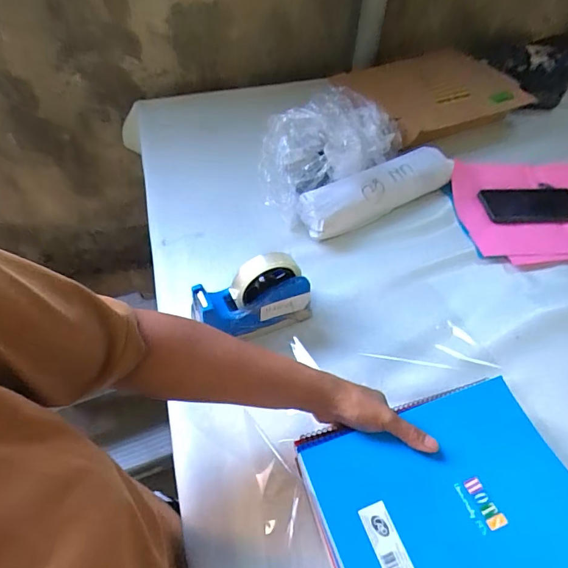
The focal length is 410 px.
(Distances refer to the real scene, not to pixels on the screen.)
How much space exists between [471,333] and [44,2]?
3.314 ft

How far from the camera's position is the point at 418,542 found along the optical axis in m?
0.372

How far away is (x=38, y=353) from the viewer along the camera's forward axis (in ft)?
0.828

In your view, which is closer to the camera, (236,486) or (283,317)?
(236,486)

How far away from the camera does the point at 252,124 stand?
96.3 centimetres

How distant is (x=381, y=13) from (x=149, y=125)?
2.101 feet

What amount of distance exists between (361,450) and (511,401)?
17.8 cm

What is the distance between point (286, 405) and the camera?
413 millimetres

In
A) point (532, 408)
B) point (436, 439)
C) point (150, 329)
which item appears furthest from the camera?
point (532, 408)

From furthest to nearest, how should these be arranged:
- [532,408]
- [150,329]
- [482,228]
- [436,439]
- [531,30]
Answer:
1. [531,30]
2. [482,228]
3. [532,408]
4. [436,439]
5. [150,329]

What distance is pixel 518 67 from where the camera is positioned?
40.50 inches

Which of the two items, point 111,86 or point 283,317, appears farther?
point 111,86

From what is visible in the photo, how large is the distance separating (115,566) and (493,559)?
32.9cm

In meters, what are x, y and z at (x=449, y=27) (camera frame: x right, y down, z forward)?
(0.416, -0.650, 1.075)

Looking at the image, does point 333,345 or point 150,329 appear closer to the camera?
point 150,329

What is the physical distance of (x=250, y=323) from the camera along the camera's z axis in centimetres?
54.3

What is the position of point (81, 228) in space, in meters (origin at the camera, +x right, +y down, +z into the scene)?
(-0.624, -0.170, 1.213)

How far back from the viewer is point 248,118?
965 mm

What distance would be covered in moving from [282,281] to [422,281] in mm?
239

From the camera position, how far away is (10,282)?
0.784ft

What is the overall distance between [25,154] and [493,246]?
3.712 feet

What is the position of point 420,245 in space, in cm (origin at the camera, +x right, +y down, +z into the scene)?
(21.9, -6.1, 67.6)

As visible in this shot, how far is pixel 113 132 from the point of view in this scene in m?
1.066
